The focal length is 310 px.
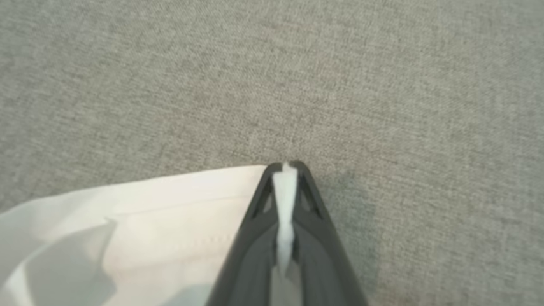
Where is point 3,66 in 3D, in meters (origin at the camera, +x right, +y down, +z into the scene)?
(-0.098, -0.032, 0.111)

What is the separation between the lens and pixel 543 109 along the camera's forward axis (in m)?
0.113

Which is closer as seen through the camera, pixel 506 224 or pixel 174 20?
pixel 506 224

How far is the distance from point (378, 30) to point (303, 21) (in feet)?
0.100

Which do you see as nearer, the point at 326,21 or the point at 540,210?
the point at 540,210

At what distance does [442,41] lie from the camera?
124 millimetres

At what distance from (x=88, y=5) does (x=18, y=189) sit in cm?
7.5

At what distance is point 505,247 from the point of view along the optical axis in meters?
0.095

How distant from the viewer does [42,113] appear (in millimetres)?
106

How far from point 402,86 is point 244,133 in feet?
0.198

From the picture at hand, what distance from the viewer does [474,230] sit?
0.316ft

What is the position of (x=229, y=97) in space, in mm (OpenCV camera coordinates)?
(-15, -19, 110)

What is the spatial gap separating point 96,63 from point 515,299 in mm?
157

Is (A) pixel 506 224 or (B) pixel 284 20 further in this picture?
(B) pixel 284 20

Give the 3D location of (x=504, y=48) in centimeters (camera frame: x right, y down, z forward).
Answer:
(9.5, -4.3, 12.5)

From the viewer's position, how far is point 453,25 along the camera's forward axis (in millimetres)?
128

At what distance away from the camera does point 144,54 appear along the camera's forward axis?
0.115 metres

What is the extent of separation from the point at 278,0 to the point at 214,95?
0.052 meters

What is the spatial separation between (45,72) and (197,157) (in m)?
0.065

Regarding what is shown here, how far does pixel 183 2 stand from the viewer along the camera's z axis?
12.5 centimetres

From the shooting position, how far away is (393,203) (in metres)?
0.098
